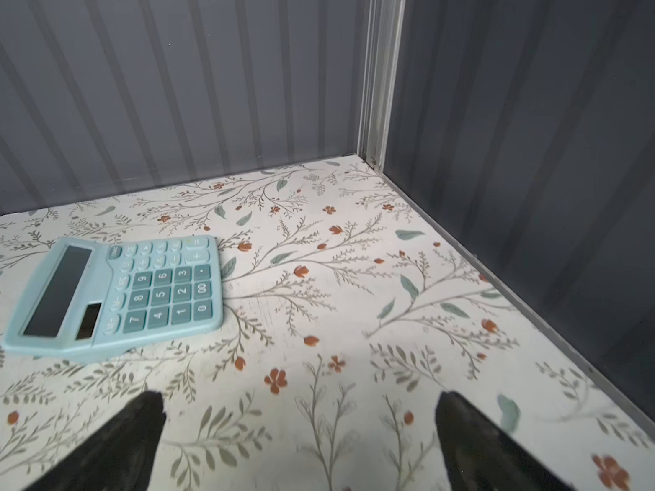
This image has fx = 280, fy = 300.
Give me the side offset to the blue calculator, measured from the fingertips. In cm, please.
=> 15.7 left
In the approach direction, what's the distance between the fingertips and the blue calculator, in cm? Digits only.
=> 13.1
